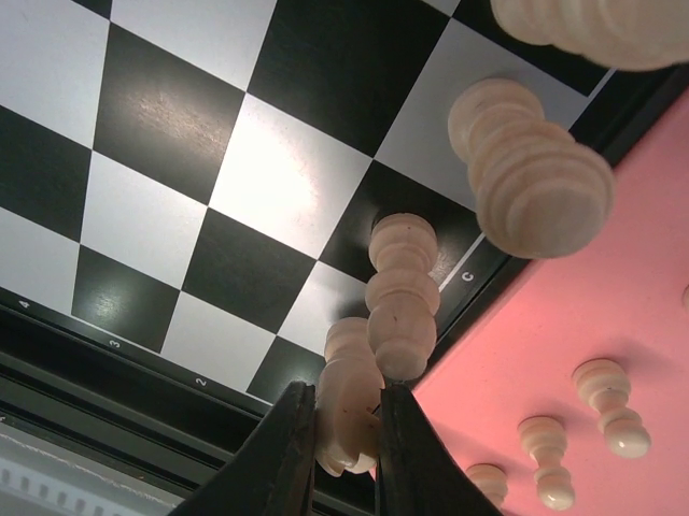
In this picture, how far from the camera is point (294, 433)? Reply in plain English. Measured from the camera, point (294, 433) is 6.8 cm away.
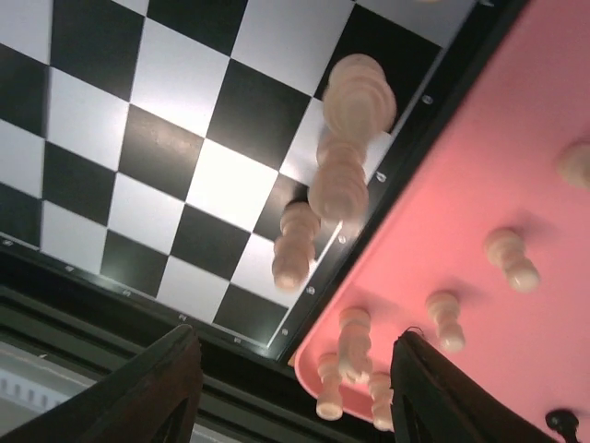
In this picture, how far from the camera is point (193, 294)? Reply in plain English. Measured from the camera, point (193, 294) is 18.2 cm away.
